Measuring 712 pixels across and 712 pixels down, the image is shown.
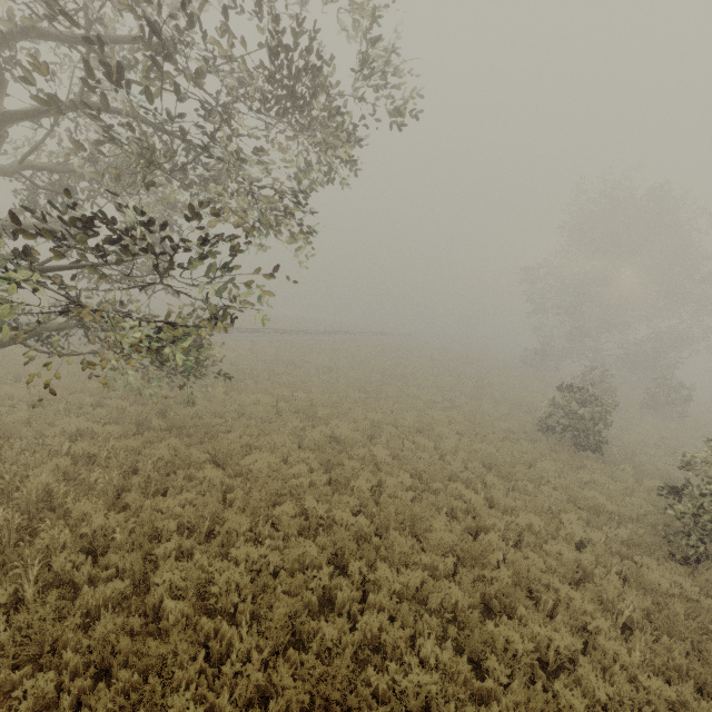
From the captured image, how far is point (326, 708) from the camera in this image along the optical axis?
13.6ft

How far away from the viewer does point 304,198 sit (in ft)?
20.5

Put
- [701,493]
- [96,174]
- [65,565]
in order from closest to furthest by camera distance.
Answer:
[65,565], [96,174], [701,493]

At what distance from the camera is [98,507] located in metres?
6.64

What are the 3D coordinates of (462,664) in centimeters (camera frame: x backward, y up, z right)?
(-501, -435, 150)

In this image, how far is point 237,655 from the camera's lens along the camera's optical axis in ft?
16.0

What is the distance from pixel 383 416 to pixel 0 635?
11598 mm

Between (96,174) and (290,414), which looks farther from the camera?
(290,414)

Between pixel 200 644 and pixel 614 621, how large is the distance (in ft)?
23.1

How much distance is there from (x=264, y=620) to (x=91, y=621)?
2.43 meters

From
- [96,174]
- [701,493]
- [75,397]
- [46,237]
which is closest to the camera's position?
[46,237]

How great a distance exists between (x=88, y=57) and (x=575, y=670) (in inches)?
501

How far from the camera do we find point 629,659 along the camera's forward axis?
5.31 m

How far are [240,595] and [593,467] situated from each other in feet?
43.4

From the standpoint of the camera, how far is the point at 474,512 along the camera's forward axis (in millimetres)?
9500

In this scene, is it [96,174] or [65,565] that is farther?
[96,174]

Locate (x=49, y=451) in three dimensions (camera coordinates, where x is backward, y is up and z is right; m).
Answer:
(-8.93, -2.39, -7.69)

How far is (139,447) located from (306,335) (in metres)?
26.6

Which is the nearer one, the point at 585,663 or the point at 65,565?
the point at 585,663

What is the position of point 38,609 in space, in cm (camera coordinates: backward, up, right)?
(-487, -346, -434)

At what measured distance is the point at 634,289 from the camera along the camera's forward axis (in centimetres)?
3284

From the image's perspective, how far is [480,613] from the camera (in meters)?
5.83
